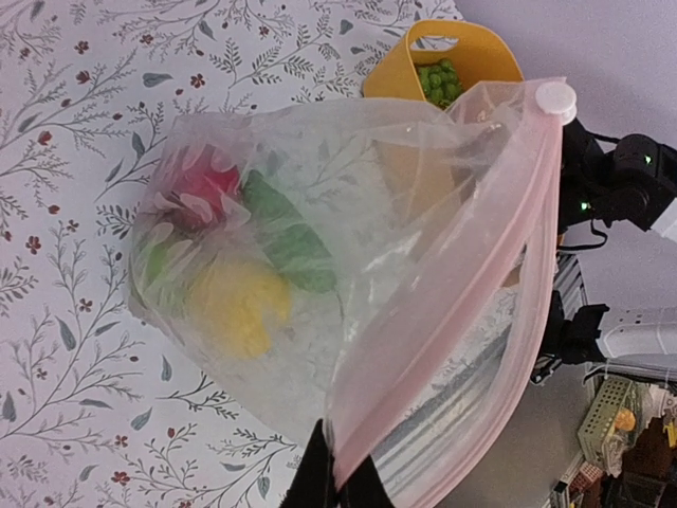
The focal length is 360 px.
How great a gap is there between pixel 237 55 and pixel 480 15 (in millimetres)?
476

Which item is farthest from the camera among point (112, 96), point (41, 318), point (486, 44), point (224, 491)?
point (486, 44)

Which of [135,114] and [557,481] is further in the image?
[557,481]

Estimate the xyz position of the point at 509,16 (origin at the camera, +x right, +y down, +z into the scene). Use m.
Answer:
(0.313, -0.418, 0.503)

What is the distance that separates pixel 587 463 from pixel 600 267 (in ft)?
1.864

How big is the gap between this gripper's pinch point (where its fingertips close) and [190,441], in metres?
0.302

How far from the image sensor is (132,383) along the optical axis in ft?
0.967

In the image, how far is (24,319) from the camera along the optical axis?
9.84 inches

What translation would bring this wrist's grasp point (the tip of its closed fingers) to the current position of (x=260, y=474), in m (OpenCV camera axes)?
(-0.083, 0.199, 0.249)

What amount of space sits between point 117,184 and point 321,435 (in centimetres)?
31.8

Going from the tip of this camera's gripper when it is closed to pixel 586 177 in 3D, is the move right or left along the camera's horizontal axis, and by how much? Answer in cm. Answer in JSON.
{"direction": "right", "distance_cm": 24.0}

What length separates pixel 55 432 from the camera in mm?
251

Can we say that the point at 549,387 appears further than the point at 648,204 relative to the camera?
Yes

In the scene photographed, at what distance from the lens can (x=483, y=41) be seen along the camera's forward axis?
15.81 inches

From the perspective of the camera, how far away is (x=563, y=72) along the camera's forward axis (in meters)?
0.485

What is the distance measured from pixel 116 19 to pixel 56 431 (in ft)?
1.439

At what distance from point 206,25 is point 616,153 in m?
0.454

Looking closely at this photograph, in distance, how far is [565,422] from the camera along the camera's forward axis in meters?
0.623

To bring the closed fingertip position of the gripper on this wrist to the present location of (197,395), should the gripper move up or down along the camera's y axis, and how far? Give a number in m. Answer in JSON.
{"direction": "down", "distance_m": 0.093}

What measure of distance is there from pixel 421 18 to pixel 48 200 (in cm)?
56.7

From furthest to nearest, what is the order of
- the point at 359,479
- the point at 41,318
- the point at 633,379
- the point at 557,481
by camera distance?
the point at 557,481, the point at 633,379, the point at 41,318, the point at 359,479

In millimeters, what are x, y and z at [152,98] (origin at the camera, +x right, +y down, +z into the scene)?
(-186, -154, 315)

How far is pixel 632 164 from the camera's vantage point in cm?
23.8

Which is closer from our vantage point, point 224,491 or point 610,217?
point 610,217

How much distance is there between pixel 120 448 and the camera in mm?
280

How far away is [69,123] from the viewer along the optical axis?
0.276 meters

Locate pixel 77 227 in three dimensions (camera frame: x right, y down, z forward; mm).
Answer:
(-242, -21, 280)
